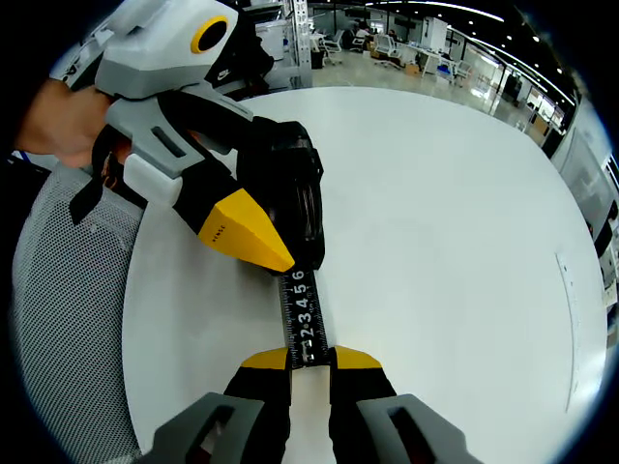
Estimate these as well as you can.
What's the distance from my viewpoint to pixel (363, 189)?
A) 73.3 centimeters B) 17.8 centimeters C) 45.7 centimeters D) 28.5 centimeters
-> B
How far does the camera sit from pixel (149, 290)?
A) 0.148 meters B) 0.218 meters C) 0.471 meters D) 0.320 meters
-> A
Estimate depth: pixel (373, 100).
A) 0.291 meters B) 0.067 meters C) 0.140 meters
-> A
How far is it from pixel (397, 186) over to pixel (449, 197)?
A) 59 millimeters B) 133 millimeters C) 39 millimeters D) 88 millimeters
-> A
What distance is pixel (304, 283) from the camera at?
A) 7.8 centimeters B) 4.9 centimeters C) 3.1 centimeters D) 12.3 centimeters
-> D
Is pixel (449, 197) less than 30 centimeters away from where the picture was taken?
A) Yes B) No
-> A
